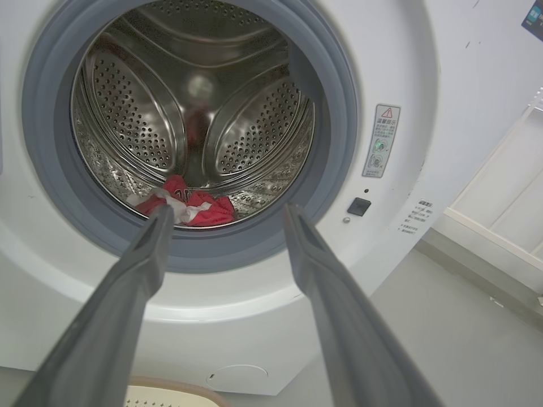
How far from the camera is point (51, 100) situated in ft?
0.746

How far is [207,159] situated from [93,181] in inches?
14.68

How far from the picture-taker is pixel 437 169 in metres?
0.330

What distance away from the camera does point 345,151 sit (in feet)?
1.033

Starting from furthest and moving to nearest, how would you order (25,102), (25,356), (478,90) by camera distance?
(25,356) > (478,90) > (25,102)

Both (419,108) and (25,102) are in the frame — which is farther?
(419,108)

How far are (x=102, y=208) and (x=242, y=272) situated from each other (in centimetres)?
20.8

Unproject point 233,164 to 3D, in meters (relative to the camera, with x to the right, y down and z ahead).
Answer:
(-0.101, -0.102, 0.728)

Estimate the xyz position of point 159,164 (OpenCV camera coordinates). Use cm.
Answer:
(-29.0, -10.0, 68.7)

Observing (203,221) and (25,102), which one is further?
(203,221)

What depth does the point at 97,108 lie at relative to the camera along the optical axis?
1.918ft

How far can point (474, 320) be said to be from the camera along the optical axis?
1.238 m

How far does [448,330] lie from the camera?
1.093 metres

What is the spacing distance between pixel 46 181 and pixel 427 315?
1.260 meters

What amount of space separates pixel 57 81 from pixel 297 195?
0.292 metres

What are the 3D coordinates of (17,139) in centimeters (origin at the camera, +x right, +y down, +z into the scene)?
(-25.0, -6.4, 23.8)

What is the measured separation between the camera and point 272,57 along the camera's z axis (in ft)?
1.966

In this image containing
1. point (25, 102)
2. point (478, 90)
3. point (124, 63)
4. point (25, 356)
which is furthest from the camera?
point (124, 63)

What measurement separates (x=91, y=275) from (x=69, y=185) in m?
0.138

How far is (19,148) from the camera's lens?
24.3cm

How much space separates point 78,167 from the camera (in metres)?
0.325

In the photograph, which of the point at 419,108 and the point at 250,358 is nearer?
the point at 419,108

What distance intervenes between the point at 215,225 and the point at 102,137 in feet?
1.303
